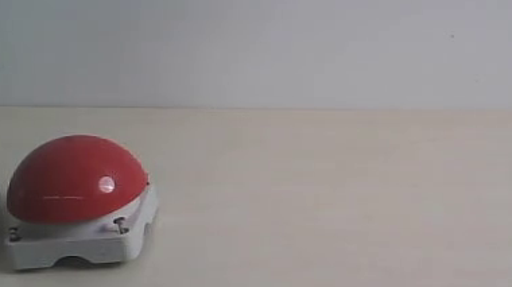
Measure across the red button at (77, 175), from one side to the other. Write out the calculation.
True size ≈ 6.4 cm
Opposite edges: (77, 135), (77, 221)
Size in the image = 221 − 135 = 86 px
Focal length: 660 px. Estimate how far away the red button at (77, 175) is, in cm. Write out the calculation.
Distance = focal length × true size ÷ size in the image = 660 × 6.4 ÷ 86 = 49.1 cm
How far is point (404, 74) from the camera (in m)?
0.712
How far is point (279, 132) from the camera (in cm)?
66.9
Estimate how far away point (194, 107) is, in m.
0.721
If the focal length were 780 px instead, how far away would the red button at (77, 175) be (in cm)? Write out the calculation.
Distance = focal length × true size ÷ size in the image = 780 × 6.4 ÷ 86 = 58.0 cm
